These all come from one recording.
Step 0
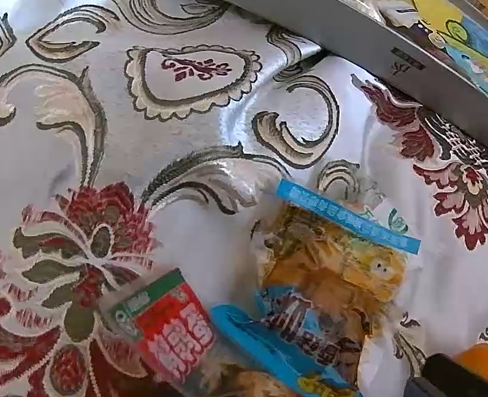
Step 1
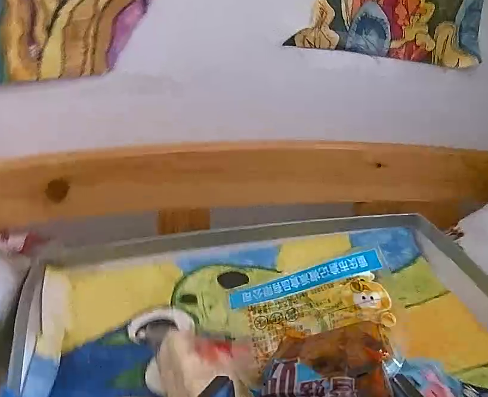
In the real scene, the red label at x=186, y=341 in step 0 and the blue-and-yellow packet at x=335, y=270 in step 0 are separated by 70 millimetres, point to point.
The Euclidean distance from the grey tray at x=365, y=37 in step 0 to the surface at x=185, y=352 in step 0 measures 205 millimetres.
